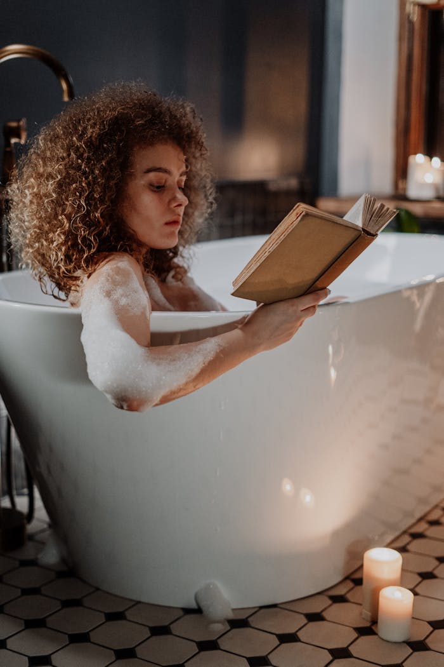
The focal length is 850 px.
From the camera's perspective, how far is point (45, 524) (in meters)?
2.25

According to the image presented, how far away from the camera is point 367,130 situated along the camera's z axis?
398 centimetres

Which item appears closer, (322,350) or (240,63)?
(322,350)

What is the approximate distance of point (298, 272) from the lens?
4.43 ft

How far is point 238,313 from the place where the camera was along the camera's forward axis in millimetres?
1559

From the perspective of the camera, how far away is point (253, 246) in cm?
288

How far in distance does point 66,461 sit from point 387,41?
293cm

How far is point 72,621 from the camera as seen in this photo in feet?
5.80

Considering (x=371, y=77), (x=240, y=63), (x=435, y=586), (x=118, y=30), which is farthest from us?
(x=371, y=77)

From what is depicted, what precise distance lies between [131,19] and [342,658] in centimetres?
211

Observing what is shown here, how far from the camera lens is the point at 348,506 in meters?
1.88

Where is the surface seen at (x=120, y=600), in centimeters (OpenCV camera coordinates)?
(-22, 58, 184)

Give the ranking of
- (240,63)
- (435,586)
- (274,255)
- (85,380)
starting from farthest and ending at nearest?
(240,63)
(435,586)
(85,380)
(274,255)

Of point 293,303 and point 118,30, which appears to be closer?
point 293,303

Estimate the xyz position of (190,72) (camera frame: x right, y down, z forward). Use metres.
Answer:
(-0.11, -0.94, 3.08)

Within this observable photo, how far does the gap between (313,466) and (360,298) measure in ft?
1.17

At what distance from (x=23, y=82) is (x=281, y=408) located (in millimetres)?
1388

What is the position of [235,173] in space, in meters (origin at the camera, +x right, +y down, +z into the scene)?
(0.05, -0.63, 3.38)

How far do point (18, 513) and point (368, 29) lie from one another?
2.77m

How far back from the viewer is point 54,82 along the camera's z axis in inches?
102

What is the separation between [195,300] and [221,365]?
21.6 inches

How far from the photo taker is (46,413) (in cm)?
172
